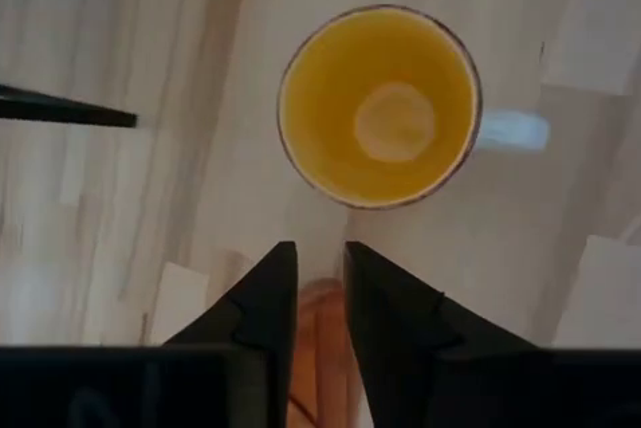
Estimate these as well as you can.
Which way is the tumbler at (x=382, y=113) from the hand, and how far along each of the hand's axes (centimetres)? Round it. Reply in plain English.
4 cm to the right, 2 cm up and 13 cm forward in the gripper frame.
